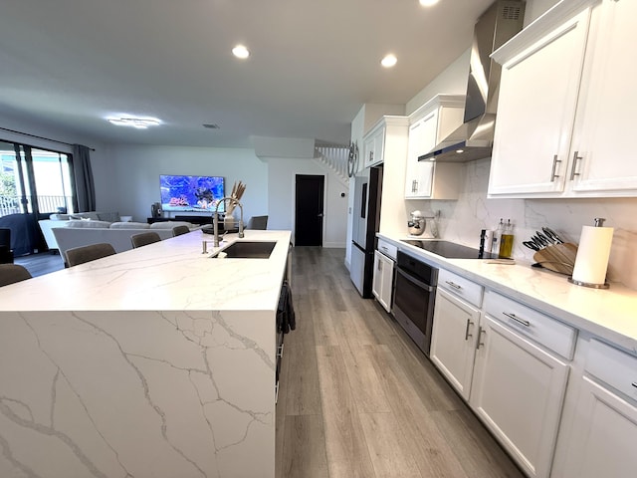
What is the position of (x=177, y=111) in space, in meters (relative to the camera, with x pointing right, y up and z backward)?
(-2.33, 2.12, -4.29)

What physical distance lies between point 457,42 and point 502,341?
2479 millimetres

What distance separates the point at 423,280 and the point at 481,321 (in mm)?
613

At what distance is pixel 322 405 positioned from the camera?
1.62 m

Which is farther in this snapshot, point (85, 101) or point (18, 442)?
point (85, 101)

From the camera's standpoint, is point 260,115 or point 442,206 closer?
point 442,206

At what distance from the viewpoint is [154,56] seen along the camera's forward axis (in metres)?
2.62

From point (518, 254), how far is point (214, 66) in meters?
3.36

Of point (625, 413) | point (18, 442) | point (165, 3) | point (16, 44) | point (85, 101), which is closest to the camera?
point (625, 413)

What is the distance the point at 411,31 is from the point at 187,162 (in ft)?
22.6

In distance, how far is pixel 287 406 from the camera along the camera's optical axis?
160 cm

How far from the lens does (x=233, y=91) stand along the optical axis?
11.3ft

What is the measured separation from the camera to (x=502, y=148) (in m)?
1.65

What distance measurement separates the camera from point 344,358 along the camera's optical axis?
211 centimetres

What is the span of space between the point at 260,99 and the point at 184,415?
381 centimetres

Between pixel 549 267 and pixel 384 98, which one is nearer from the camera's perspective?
pixel 549 267

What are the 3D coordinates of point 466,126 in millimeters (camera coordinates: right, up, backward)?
(1157, 876, -2025)

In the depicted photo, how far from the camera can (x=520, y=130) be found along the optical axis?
4.96ft

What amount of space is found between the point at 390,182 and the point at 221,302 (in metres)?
2.62

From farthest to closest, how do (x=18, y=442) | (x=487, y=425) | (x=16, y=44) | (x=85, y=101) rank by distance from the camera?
(x=85, y=101) → (x=16, y=44) → (x=487, y=425) → (x=18, y=442)

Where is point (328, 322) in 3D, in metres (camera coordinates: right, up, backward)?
(0.11, -0.88, -2.73)

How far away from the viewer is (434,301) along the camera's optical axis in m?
1.89

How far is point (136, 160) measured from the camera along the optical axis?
731 centimetres
